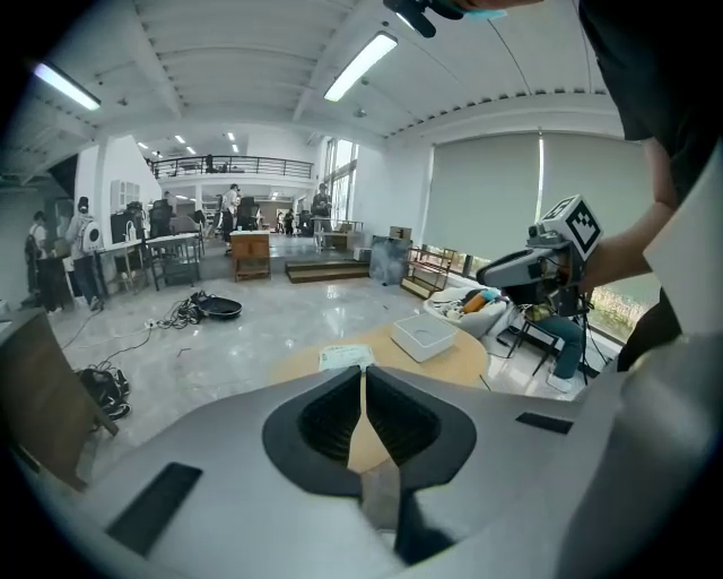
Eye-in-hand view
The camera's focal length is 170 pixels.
I want to know how far the point at (273, 258) is from the point at (373, 326). Report lengths in metres.

2.34 m

How far does the camera sit from the point at (325, 193)? Report lengths in metres.

3.72 m

Tell me the distance between the camera and the point at (451, 201). Report lengths in metres.

2.41 m

the point at (461, 145) further from lens than the point at (347, 354)
(yes/no)

Yes

Please tell me whether the point at (453, 202) or the point at (273, 258) is farther from the camera.

The point at (273, 258)

